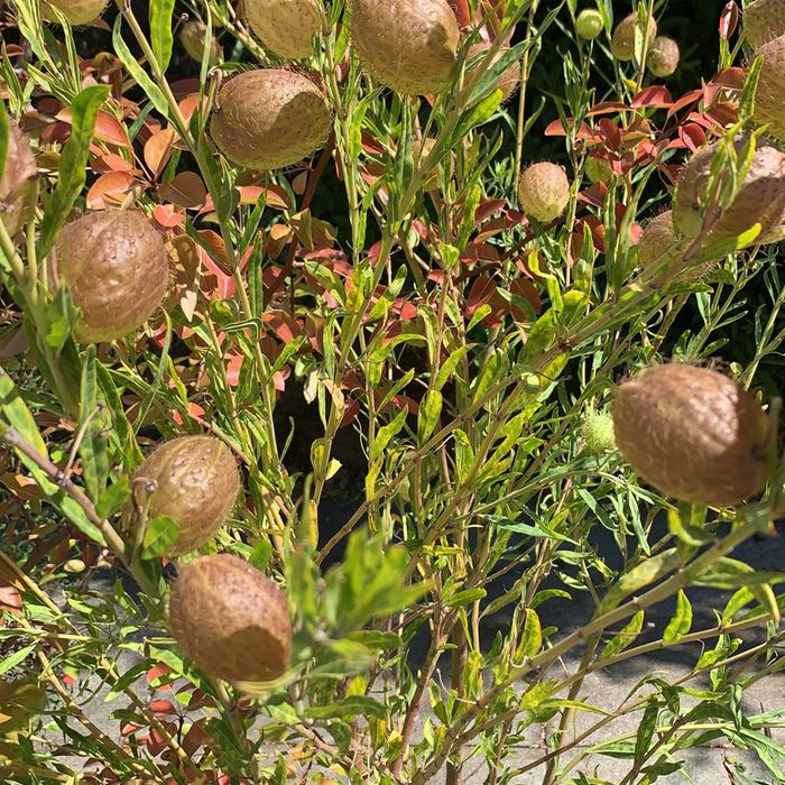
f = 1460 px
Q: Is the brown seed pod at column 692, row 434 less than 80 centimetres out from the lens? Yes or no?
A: Yes.
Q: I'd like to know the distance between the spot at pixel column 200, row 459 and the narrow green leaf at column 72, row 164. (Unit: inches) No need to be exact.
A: 5 inches.
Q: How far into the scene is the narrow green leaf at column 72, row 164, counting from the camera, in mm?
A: 578 millimetres.
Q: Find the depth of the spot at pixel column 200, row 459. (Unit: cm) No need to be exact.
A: 62 centimetres.
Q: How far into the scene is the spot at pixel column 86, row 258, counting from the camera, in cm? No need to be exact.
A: 61 centimetres.
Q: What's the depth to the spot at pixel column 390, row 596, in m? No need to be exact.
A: 0.50 metres.
